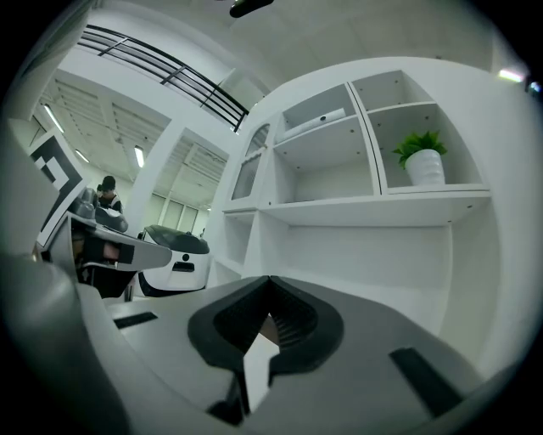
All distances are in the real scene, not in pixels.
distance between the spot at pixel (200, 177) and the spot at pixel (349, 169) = 3.392 m
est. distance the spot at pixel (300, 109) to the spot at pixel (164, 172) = 3.936 m
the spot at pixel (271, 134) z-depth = 0.602 m
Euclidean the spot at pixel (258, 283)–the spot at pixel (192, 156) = 2.789 m
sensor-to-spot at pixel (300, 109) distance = 0.590 m
